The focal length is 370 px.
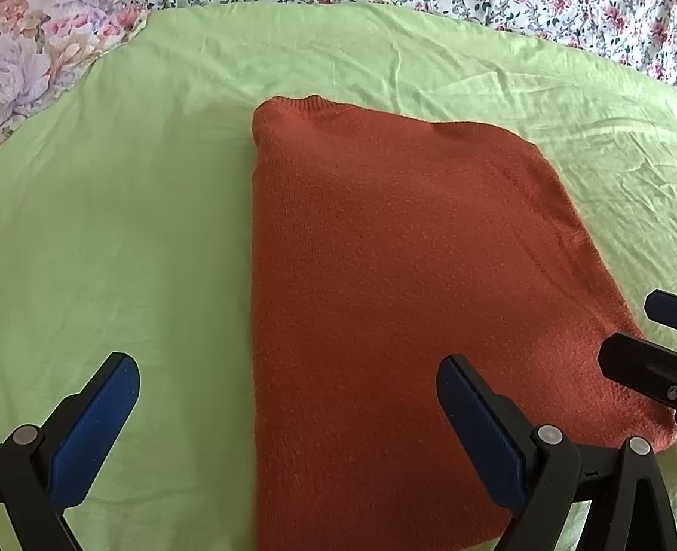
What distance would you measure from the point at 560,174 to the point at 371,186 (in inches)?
9.82

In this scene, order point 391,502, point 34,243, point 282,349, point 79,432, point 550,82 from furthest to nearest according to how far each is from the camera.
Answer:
1. point 550,82
2. point 34,243
3. point 282,349
4. point 391,502
5. point 79,432

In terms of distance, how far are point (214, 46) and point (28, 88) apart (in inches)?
11.56

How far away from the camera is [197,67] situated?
389 millimetres

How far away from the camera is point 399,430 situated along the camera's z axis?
149 mm

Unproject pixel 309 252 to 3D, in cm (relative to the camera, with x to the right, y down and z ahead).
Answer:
(-1.5, -1.3, 19.7)

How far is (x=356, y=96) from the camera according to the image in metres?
0.374

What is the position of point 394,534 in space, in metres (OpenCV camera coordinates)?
(0.028, 0.110, 0.127)

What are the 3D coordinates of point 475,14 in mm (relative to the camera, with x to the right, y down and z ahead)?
(248, -426, 472)

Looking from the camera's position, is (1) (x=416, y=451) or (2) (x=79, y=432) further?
(1) (x=416, y=451)

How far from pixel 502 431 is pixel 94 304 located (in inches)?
9.41

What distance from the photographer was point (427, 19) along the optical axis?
0.460 m

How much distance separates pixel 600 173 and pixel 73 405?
485 millimetres

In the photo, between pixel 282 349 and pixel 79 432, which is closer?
pixel 79 432

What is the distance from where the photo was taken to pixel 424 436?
0.485 feet

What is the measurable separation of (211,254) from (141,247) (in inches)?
2.21

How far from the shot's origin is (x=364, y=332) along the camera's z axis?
0.175 m

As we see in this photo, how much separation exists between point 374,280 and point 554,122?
0.377 m

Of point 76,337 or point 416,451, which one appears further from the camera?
point 76,337

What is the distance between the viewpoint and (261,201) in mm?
221

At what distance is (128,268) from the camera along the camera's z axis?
0.745ft

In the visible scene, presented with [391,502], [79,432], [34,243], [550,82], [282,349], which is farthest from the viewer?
[550,82]

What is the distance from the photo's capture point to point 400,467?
141 mm
